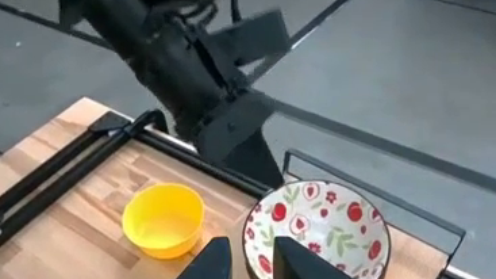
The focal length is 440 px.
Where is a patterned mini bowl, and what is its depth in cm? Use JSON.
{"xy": [316, 213], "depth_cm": 41.3}
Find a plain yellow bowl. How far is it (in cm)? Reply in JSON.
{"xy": [162, 216], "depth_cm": 67.6}
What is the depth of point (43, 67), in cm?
275.5
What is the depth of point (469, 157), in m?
1.936
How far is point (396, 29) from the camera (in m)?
2.689
